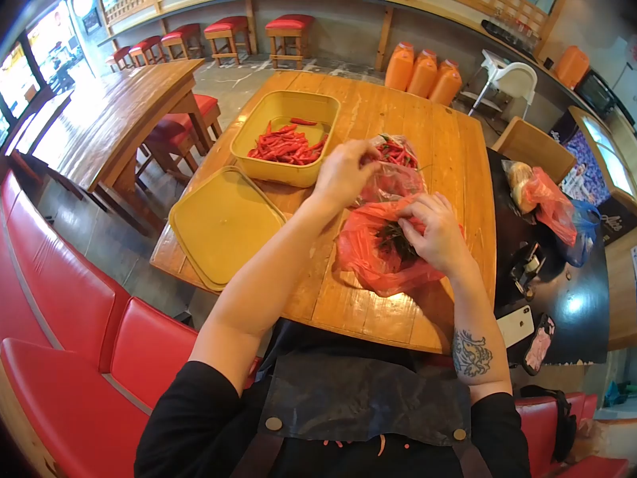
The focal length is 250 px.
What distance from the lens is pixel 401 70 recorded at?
148.0cm

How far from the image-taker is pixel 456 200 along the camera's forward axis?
1.369ft

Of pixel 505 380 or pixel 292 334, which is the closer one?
pixel 505 380

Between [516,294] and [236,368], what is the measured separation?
0.563 m

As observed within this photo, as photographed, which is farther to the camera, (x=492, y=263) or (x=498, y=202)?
(x=498, y=202)

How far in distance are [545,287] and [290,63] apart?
2.312m

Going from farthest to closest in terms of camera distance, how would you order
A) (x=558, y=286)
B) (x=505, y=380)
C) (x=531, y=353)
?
(x=558, y=286) > (x=531, y=353) > (x=505, y=380)

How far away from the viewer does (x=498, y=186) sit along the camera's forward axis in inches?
22.76

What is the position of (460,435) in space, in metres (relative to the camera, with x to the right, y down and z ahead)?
(0.151, 0.218, 0.170)

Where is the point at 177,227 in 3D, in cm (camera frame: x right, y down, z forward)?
(-24.8, -2.0, 38.0)

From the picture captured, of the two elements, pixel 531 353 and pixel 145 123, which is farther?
pixel 145 123

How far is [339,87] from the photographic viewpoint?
1.764ft

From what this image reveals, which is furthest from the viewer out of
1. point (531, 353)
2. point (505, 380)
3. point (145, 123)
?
point (145, 123)

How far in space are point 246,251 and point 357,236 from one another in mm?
168

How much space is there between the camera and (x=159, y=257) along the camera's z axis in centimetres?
37.0

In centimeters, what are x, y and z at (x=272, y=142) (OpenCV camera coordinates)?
(-8.8, -17.8, 42.8)

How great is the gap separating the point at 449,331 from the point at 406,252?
14.5cm

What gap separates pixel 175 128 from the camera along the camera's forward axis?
0.924 m

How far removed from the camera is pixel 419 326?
328mm

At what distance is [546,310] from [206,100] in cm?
147.3

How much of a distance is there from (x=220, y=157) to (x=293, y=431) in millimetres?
467

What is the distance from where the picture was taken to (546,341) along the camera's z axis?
34.9 cm

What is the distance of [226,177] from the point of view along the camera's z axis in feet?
1.378
